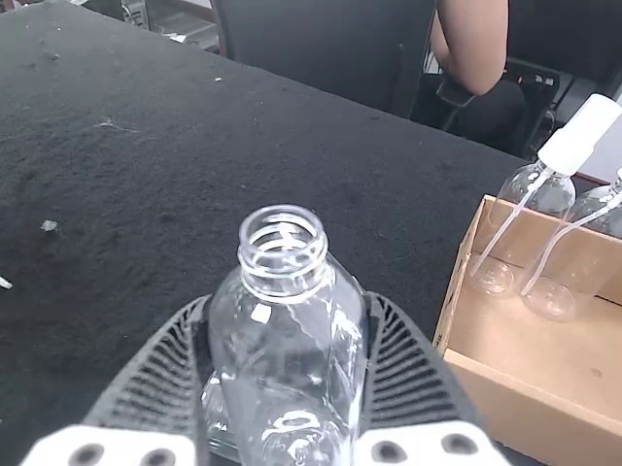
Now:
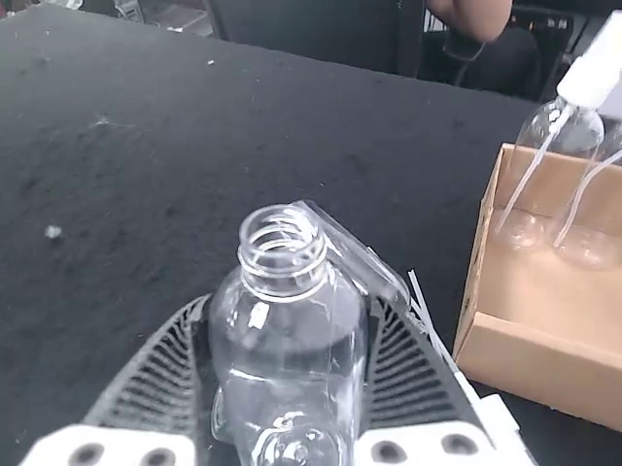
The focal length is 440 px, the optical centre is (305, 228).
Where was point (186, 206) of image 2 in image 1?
[181, 216]
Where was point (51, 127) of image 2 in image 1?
[54, 122]
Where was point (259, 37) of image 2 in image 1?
[264, 59]
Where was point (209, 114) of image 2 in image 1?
[212, 129]
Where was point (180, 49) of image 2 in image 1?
[189, 62]
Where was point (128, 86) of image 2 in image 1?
[135, 92]
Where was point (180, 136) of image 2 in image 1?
[181, 147]
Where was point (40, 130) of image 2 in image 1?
[43, 124]
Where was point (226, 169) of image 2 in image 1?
[224, 185]
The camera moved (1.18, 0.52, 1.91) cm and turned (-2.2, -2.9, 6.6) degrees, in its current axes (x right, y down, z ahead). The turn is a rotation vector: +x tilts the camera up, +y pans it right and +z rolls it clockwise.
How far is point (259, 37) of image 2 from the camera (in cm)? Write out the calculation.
In image 1: (264, 59)
Lens distortion: small
Corrected for the turn = (264, 59) rotated by (2.2, 2.9, -6.6) degrees = (266, 45)
Parallax in y = 45 − 37 = 8 px, too small to triangulate
Depth ≈ 76.0 cm
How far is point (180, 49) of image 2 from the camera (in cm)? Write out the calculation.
In image 1: (189, 62)
Lens distortion: small
Corrected for the turn = (189, 62) rotated by (2.2, 2.9, -6.6) degrees = (192, 58)
Parallax in x = 192 − 180 = 12 px
Pixels from centre = 192 − 305 = -113 px
Depth = (focal length × move right − pixels from centre × move ahead) ÷ parallax = (440 × 1.18 − (-113) × 1.91) ÷ 12 = (519.2 − (-215.83)) ÷ 12 = 735.03 ÷ 12 = 61.3 cm
